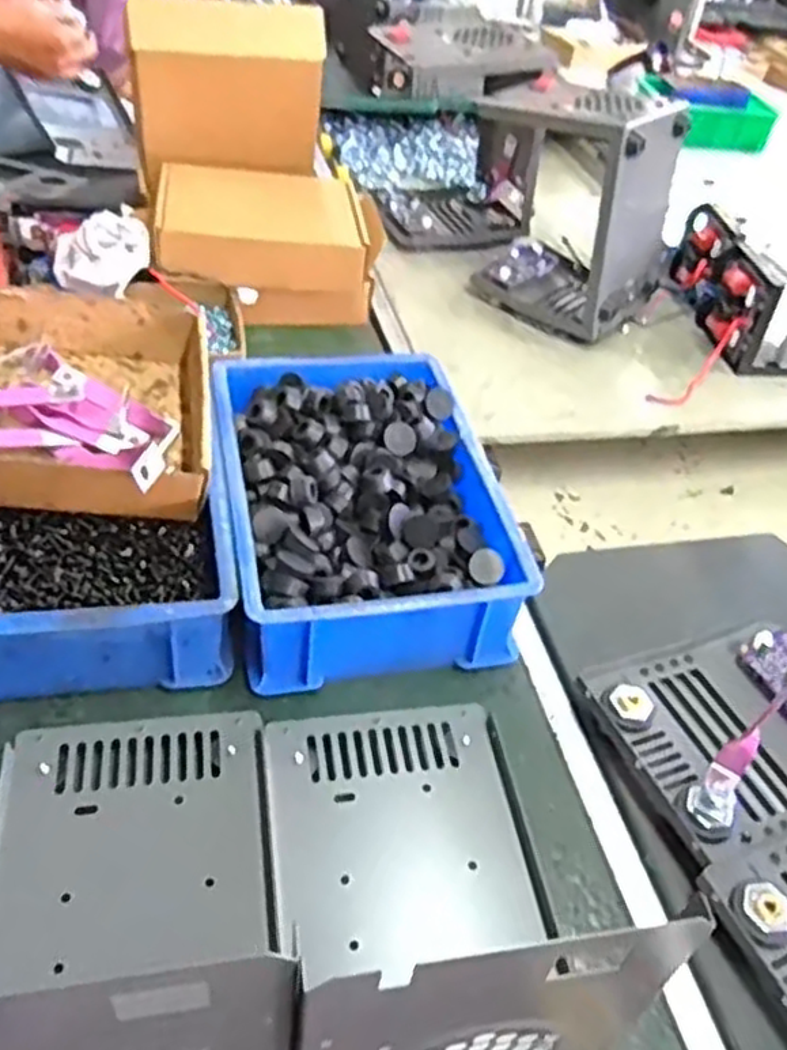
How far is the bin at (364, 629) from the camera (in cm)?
66.6
